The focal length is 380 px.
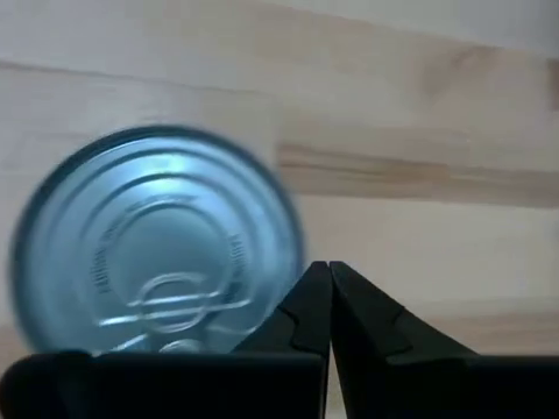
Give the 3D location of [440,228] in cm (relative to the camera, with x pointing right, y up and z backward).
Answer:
(7.6, -0.9, -17.6)

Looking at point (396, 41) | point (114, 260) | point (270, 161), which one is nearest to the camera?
point (114, 260)

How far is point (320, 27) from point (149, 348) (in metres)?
0.155

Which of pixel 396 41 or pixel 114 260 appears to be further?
pixel 396 41

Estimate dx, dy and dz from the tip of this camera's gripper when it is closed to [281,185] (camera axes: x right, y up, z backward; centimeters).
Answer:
(-1.3, 2.9, -5.2)

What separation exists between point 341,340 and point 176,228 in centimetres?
8.3

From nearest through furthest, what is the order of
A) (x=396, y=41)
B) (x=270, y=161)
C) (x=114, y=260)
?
(x=114, y=260) < (x=270, y=161) < (x=396, y=41)

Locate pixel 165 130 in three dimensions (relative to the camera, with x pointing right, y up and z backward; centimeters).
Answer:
(-4.5, 3.1, -15.2)

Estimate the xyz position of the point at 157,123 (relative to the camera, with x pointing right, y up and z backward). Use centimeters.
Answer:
(-4.8, 3.4, -15.2)

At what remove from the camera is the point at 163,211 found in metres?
0.144

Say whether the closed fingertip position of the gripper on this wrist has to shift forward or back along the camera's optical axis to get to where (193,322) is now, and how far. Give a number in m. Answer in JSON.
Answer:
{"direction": "forward", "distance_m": 0.034}

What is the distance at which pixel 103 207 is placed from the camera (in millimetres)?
140

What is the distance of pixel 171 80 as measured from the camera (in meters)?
0.156

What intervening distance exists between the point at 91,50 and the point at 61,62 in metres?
0.012

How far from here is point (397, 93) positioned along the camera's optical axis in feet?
0.592

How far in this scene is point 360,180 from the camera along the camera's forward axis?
0.557 ft

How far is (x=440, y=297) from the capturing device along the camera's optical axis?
17.2cm

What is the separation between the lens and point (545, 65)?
205 millimetres

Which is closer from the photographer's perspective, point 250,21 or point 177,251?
point 177,251

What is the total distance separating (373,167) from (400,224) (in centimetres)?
2.9

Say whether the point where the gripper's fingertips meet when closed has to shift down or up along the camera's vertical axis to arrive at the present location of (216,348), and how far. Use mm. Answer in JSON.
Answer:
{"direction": "down", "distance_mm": 34}

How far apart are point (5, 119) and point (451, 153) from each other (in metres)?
0.189

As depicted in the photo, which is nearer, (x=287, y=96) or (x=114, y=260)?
(x=114, y=260)

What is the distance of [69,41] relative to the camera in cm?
14.9

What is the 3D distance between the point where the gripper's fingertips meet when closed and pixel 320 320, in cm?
4.0

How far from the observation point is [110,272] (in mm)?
139

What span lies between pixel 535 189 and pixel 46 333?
229 millimetres
